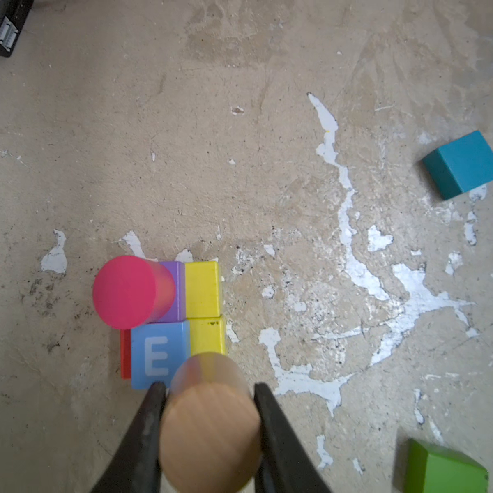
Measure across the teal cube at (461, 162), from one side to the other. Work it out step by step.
True span: about 2.9 cm
Edge pixels: (452, 142), (473, 188)
Span in pixels = sqrt((473 - 452)^2 + (188 - 142)^2) = 51 px
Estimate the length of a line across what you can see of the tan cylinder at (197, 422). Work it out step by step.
True span: about 2.7 cm
Edge pixels: (161, 422), (260, 422)
Span in pixels = 260 - 161 = 99 px
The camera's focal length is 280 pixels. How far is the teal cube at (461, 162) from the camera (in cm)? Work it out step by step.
Depth = focal length * true span / span in pixels = 280 * 2.9 / 51 = 15.9 cm
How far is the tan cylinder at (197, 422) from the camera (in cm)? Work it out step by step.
Depth = focal length * true span / span in pixels = 280 * 2.7 / 99 = 7.6 cm
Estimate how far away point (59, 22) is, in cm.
23.9
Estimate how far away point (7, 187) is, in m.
0.220
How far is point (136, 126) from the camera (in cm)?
21.4
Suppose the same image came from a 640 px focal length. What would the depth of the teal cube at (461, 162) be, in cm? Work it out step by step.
Depth = focal length * true span / span in pixels = 640 * 2.9 / 51 = 36.4 cm
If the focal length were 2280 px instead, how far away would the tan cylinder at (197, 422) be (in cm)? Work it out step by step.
Depth = focal length * true span / span in pixels = 2280 * 2.7 / 99 = 62.2 cm
